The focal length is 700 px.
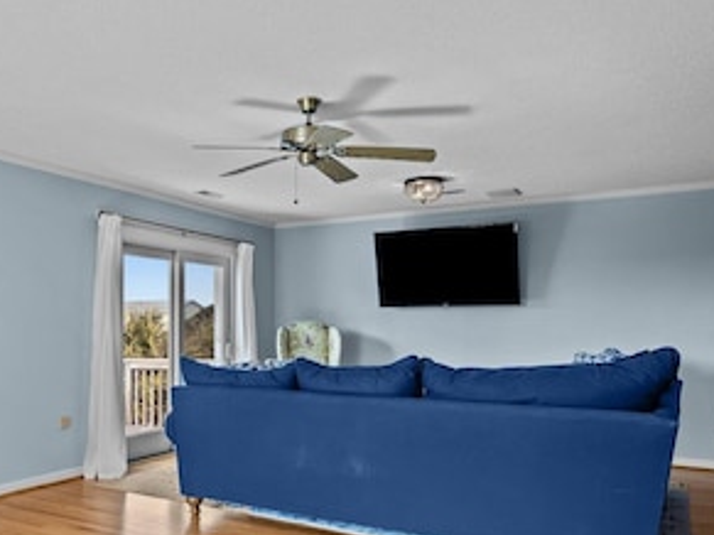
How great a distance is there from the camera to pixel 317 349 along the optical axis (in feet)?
25.0

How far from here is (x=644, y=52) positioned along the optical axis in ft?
11.0

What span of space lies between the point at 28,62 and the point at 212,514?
2750mm

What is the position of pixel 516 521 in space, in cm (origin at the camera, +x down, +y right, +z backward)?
(117, 70, -339)

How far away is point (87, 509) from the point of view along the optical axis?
4.03 m

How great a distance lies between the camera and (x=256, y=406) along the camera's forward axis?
3.85m

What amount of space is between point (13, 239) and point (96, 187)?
96 cm

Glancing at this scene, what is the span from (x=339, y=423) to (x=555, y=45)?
1.97 meters

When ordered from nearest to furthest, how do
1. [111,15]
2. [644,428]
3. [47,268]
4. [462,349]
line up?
[111,15], [644,428], [47,268], [462,349]

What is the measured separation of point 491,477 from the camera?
3418 mm

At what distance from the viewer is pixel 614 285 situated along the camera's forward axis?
22.2 feet

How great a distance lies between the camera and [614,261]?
6.77m

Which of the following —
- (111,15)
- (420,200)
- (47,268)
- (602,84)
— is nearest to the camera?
(111,15)

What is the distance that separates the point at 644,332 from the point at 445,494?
3738 mm

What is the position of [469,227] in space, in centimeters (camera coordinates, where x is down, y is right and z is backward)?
(-36, 99, -714)

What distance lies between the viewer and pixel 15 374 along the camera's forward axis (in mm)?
4362

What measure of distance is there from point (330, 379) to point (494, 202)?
3.67m

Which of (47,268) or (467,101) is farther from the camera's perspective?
(47,268)

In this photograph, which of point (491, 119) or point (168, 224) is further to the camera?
point (168, 224)

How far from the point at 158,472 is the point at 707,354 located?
4.51 m

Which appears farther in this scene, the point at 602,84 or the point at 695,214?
the point at 695,214

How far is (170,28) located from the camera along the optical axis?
2.70 meters

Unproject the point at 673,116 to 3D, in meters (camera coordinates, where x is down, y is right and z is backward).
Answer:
(-0.80, 1.65, -4.42)
